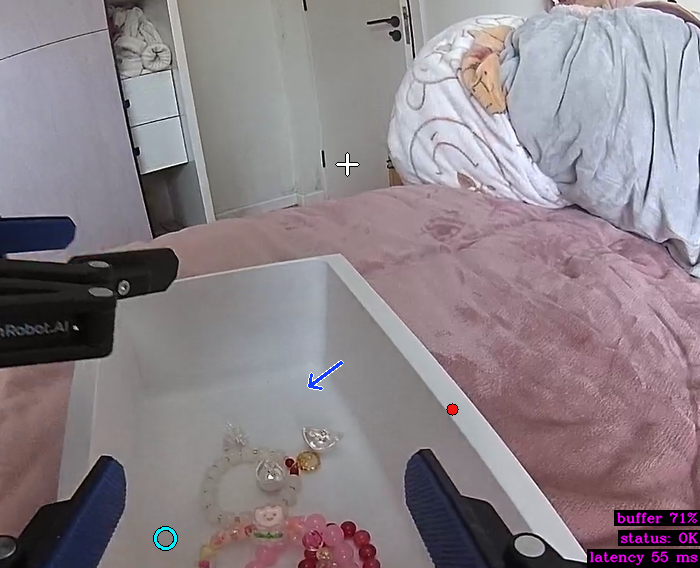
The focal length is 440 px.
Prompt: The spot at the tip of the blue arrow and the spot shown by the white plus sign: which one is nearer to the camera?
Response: The spot at the tip of the blue arrow, I think.

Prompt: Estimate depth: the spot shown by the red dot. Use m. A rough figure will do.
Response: Close to 0.19 meters.

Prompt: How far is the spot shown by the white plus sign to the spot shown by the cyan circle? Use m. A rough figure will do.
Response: approx 2.30 meters

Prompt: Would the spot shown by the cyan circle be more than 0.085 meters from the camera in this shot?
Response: Yes

